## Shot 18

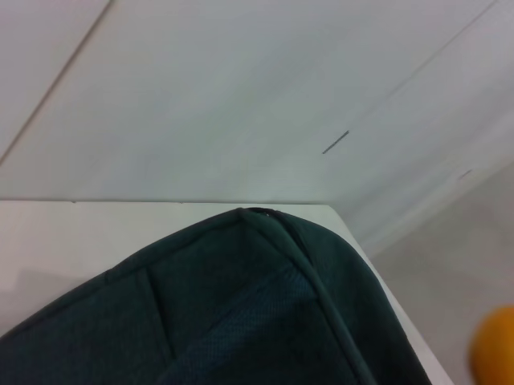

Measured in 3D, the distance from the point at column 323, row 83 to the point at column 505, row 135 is 78cm.
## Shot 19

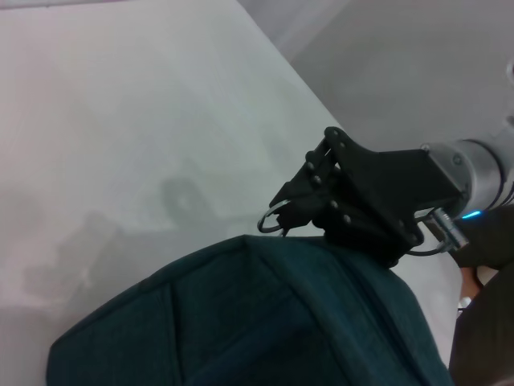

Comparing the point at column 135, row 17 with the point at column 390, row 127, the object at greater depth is the point at column 390, row 127.
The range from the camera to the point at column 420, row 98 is 162cm.
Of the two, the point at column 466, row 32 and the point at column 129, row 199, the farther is the point at column 466, row 32.
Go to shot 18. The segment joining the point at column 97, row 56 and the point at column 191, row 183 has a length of 22cm.
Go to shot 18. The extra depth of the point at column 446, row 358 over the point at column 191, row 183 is 112cm.
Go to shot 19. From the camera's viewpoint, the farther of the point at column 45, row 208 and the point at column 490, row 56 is the point at column 490, row 56.
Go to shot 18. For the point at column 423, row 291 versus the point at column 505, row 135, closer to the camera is the point at column 505, row 135.
